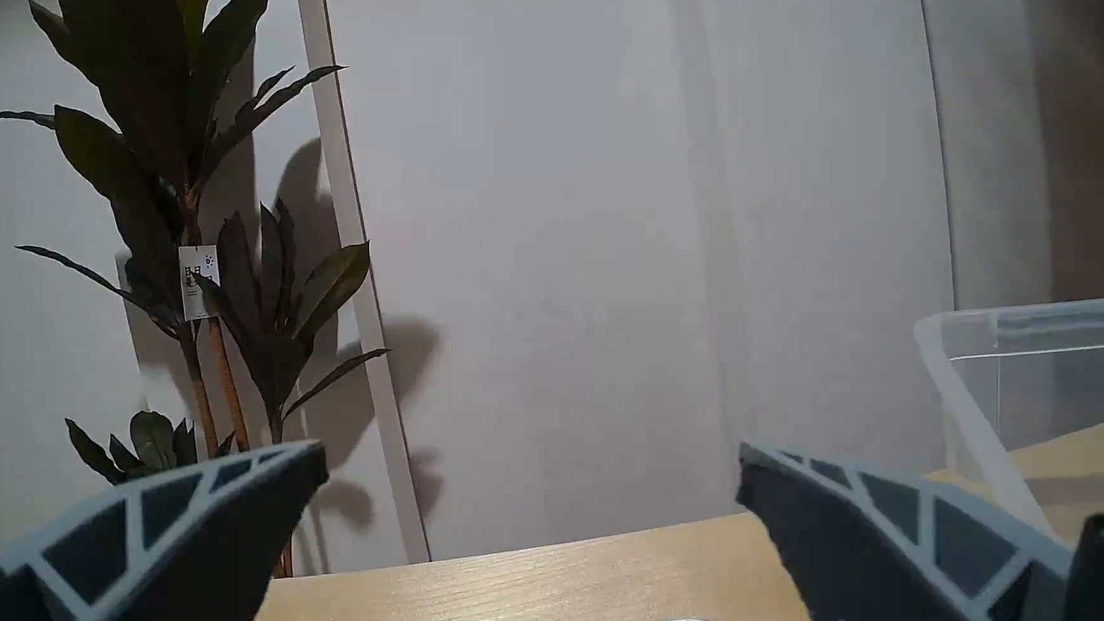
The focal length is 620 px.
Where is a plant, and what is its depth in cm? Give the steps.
Pixel: (167, 445)
Opposite edges: (78, 453), (195, 440)
Size in pixels = √((195 − 78)² + (453 − 440)²) = 118 px
Physical size ≈ 20.4 cm
Distance from the camera = focal length × physical size / size in pixels = 620 × 20.4 / 118 = 107.2 cm
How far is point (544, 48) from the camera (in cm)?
142.6
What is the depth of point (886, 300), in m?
1.341
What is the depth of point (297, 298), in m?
1.176
